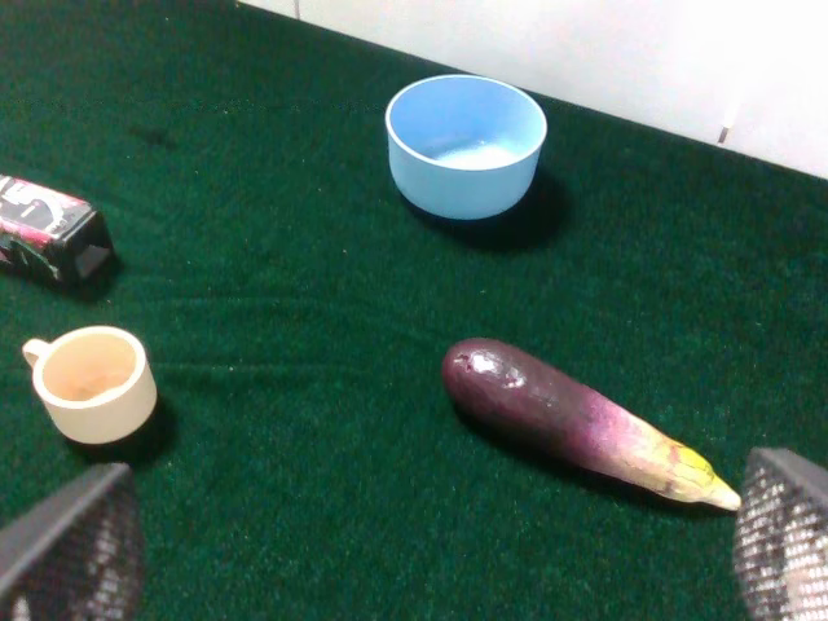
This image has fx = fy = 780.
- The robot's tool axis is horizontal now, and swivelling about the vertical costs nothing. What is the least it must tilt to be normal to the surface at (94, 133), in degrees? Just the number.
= 90
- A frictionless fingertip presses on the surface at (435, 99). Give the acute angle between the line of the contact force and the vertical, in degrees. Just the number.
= 75
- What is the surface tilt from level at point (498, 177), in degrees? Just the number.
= 83
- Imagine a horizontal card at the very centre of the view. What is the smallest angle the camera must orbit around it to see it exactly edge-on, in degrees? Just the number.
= 47
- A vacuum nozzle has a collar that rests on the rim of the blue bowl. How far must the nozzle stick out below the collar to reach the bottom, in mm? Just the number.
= 51
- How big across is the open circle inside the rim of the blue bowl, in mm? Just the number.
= 115
